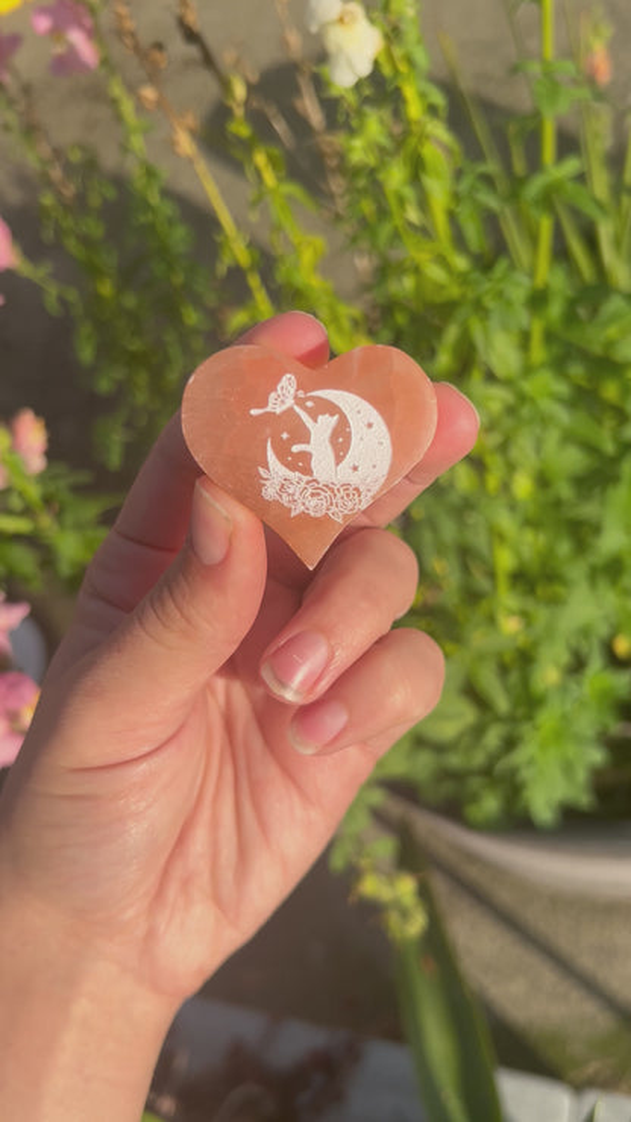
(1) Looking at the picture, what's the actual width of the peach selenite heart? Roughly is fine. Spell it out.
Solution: five centimetres
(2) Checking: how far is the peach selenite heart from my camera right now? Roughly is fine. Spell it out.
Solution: twenty-nine centimetres
